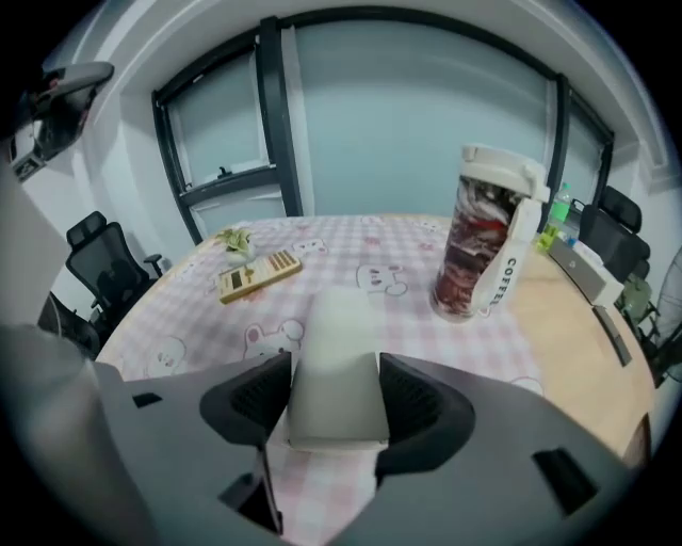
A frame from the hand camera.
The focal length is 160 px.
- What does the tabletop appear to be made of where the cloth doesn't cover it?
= It appears to be light-coloured wood.
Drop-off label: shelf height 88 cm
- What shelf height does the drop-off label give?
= The label gives a shelf height of 88 cm.
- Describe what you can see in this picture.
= A gripper holds a pale block-like object over a wooden table covered with a pink and white checked cloth printed with cartoon animals. Several things sit on the table, and there are office chairs around the room. Large frosted windows with dark frames fill the wall behind.
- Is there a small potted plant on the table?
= Yes, there is a small green plant in a pale pot near the back left of the table.
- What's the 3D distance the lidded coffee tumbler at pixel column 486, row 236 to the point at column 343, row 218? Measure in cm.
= 42.4
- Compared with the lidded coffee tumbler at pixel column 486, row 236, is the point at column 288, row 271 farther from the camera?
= Yep
